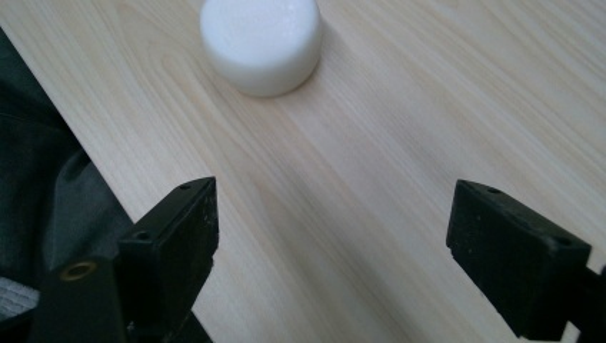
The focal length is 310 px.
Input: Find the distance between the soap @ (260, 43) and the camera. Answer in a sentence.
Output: The soap @ (260, 43) appears at a camera distance of 0.155 meters.
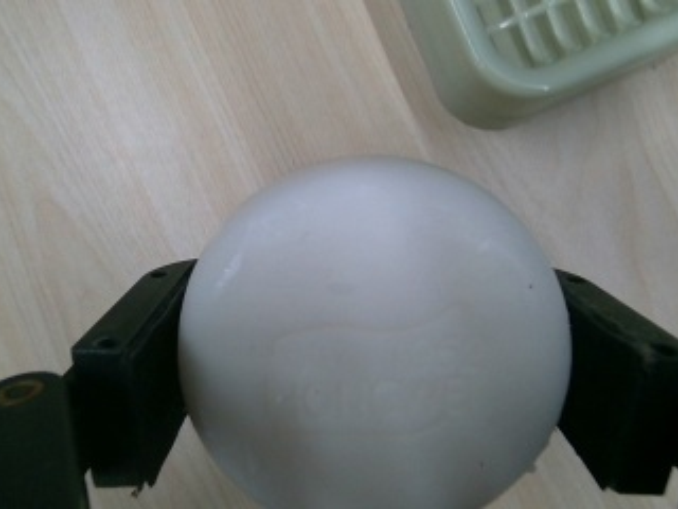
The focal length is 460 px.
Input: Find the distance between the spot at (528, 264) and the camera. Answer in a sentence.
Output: The spot at (528, 264) appears at a camera distance of 0.071 meters.
